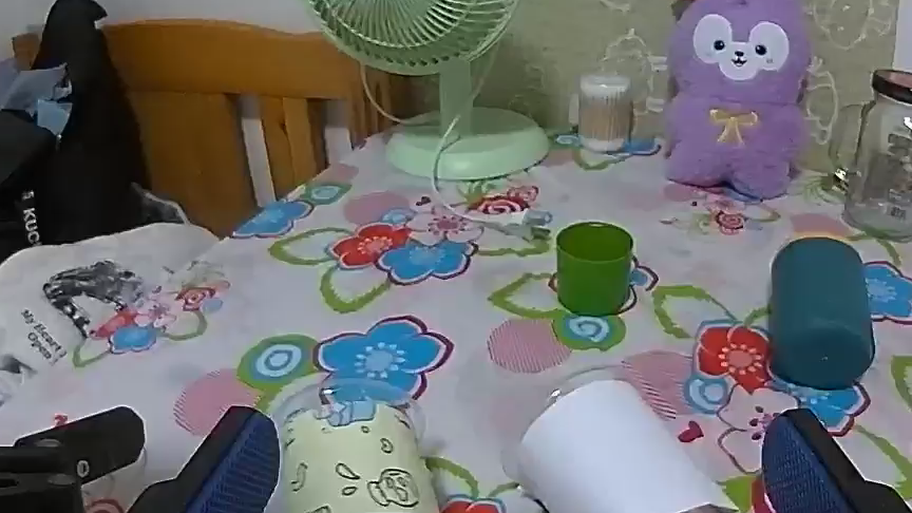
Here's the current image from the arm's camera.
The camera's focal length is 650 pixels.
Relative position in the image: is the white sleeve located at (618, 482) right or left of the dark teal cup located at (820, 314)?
Left
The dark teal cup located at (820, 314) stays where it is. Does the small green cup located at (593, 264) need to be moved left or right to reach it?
Right
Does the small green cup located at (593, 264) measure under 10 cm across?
Yep
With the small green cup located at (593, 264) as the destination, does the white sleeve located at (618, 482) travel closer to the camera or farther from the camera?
Farther
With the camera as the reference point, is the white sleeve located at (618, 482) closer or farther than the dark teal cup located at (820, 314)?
Closer
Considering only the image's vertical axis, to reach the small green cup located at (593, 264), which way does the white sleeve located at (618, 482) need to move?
Up
